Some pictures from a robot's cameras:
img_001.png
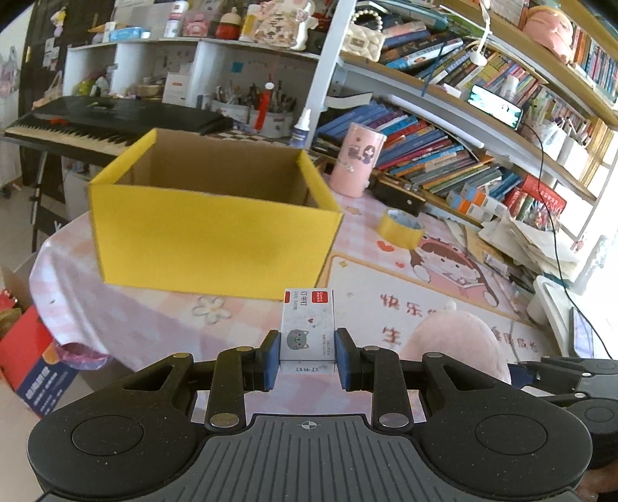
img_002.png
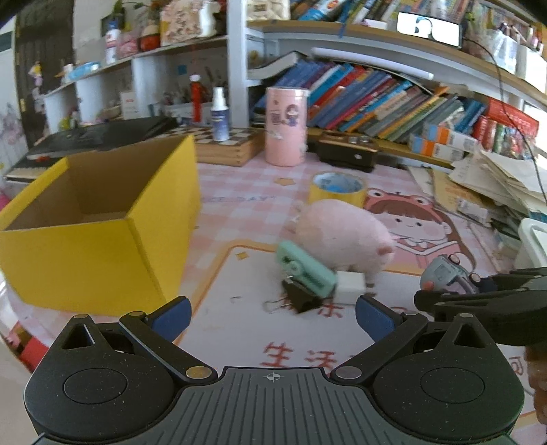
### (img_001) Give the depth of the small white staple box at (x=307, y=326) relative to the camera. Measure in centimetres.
The small white staple box at (x=307, y=326) appears at a camera distance of 15.0 centimeters.

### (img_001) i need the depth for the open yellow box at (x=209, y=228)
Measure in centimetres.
The range from the camera to the open yellow box at (x=209, y=228) is 24.1 centimeters.

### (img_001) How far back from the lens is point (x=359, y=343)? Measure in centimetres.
Looking through the camera, point (x=359, y=343) is about 30.3 centimeters away.

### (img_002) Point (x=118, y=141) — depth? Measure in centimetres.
The camera's distance to point (x=118, y=141) comes out to 60.2 centimeters.

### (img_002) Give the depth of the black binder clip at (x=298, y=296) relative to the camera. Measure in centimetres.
The estimated depth of the black binder clip at (x=298, y=296) from the camera is 23.7 centimeters.

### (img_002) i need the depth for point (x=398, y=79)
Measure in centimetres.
The z-distance from the camera to point (x=398, y=79) is 49.7 centimeters.

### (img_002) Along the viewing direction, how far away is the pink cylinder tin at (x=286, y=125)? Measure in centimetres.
The camera's distance to the pink cylinder tin at (x=286, y=125) comes out to 46.2 centimeters.

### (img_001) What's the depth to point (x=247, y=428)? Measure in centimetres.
The distance between the lens and point (x=247, y=428) is 5.8 centimeters.

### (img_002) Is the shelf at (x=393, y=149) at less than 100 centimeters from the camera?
Yes

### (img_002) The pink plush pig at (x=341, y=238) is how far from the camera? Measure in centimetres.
The camera is separated from the pink plush pig at (x=341, y=238) by 23.6 centimeters.

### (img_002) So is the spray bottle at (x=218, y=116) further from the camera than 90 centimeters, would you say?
No

